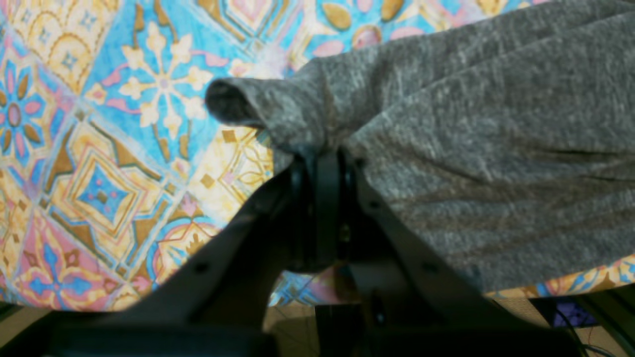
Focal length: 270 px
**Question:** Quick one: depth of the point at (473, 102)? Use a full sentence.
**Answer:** The point at (473, 102) lies at roughly 13.1 cm from the camera.

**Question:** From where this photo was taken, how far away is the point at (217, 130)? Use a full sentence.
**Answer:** From the lens, the point at (217, 130) is about 17.1 cm away.

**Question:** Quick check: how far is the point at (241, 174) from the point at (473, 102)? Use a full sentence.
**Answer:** Going straight from the point at (241, 174) to the point at (473, 102) covers 13.7 cm.

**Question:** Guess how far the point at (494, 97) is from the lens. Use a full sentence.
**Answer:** From the viewpoint of this photo, the point at (494, 97) is 13.0 cm away.

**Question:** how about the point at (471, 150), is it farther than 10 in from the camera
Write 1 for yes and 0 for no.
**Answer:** 0

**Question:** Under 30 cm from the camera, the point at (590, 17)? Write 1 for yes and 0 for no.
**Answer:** 1

